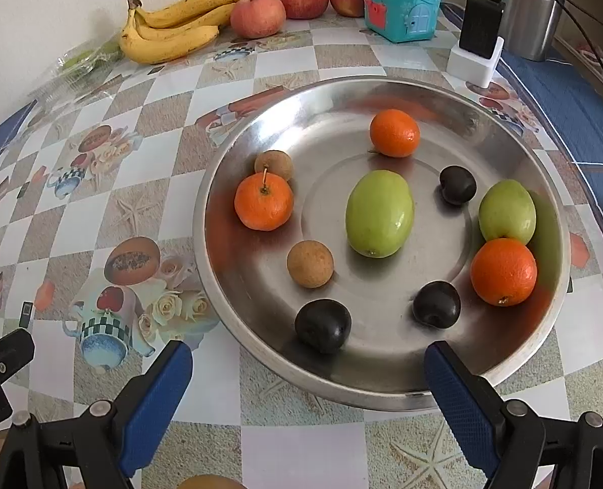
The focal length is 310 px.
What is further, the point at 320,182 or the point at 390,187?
the point at 320,182

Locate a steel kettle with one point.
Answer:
(523, 18)

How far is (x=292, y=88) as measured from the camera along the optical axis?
270mm

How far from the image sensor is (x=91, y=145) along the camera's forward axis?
0.934 ft

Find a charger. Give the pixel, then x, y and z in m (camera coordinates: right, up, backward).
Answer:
(479, 39), at (0.175, 0.207, -0.220)

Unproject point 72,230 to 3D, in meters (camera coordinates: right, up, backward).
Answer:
(-0.210, 0.016, -0.228)

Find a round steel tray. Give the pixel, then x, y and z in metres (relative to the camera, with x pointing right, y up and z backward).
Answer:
(408, 389), at (0.047, -0.063, -0.119)

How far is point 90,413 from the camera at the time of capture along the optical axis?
0.200 ft

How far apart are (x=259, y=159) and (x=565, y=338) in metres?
0.24

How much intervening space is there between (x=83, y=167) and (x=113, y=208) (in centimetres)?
9.8

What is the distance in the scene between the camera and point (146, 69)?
34.7 centimetres

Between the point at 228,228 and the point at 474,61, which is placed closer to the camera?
the point at 228,228

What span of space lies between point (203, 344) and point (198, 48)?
0.38m

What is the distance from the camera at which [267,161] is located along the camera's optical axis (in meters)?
0.20

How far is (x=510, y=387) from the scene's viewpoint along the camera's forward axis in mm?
133

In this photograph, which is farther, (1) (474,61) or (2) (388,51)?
(2) (388,51)

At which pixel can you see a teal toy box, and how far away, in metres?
(401, 6), 0.256 metres

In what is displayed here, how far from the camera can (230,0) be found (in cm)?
33.5

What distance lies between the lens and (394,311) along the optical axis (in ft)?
0.54

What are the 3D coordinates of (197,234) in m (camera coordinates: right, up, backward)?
(-0.058, 0.006, -0.166)

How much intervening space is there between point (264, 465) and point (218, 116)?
0.899 feet
